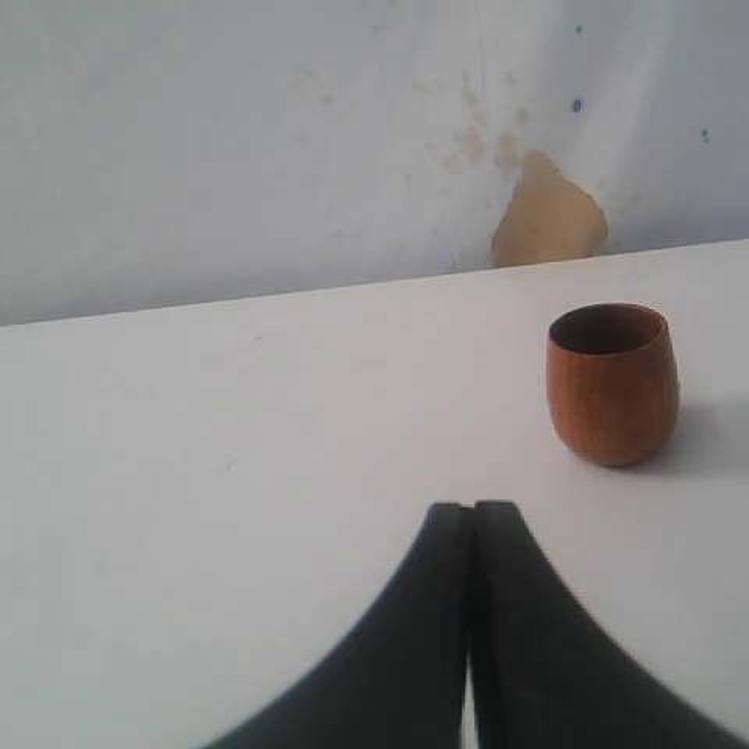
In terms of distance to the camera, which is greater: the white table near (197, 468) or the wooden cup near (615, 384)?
Looks like the white table.
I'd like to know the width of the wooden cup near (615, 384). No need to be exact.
It measures about 7 cm.
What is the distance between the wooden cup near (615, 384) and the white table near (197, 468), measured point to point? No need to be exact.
Roughly 28 cm in a straight line.
